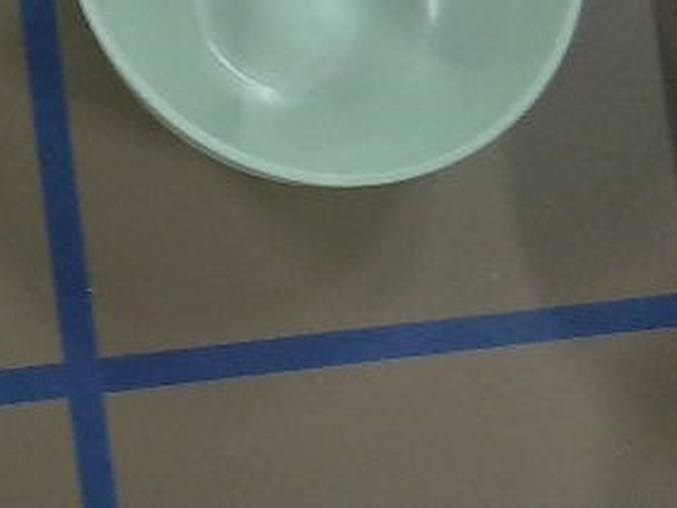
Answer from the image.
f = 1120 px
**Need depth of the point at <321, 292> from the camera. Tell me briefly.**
In this image, the depth of the point at <321, 292> is roughly 33.1 cm.

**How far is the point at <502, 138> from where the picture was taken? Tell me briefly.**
In this image, the depth of the point at <502, 138> is roughly 35.2 cm.

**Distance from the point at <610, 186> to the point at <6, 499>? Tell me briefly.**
The distance from the point at <6, 499> to the point at <610, 186> is 20.4 cm.

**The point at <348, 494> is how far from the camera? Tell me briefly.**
Seen from the camera, the point at <348, 494> lies at a depth of 32.5 cm.

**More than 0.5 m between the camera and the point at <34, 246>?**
No.

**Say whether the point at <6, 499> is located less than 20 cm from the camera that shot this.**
No.

